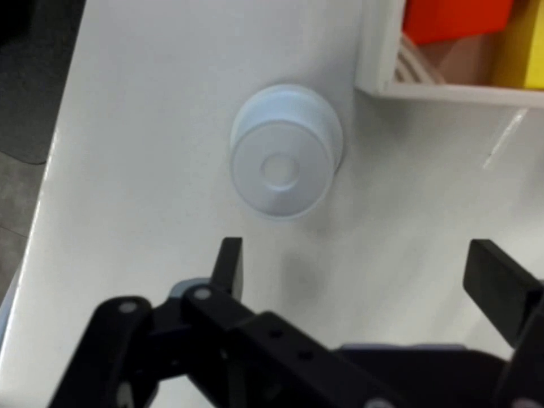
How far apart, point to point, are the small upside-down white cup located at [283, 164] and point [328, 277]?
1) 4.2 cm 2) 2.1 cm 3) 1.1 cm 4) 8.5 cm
4
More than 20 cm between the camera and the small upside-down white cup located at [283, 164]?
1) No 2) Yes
1
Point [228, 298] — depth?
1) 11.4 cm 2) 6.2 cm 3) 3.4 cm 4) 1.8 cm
1
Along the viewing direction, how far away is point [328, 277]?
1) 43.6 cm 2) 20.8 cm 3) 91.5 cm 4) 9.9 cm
2
